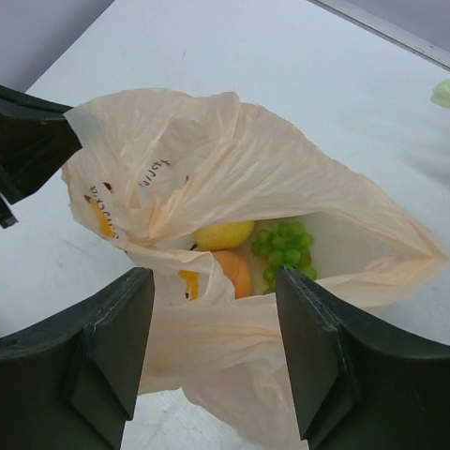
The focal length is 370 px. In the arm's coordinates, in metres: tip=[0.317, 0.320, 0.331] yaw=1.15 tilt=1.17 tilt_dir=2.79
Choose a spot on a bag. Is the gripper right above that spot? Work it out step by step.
Bag: pixel (226, 159)
Where the gripper would land: (256, 314)
Offset right in the image ≈ -0.001 m
Offset up in the image ≈ 0.082 m
Image right, in the arm's axes = (cos(yaw), sin(yaw)) = (cos(1.15), sin(1.15)) = (0.408, 0.913)
Image up, in the arm's axes = (-sin(yaw), cos(yaw)) = (-0.913, 0.408)
Move = offset right · image right + offset up · image up = -0.001 · (0.408, 0.913) + 0.082 · (-0.913, 0.408) = (-0.075, 0.033) m
Target = tip + move = (0.317, 0.320) + (-0.075, 0.033) = (0.242, 0.353) m
Distance to move = √((-0.075)² + 0.033²) = 0.082 m
Lined up (within 0.02 m)? 0.082 ≥ 0.02, so no
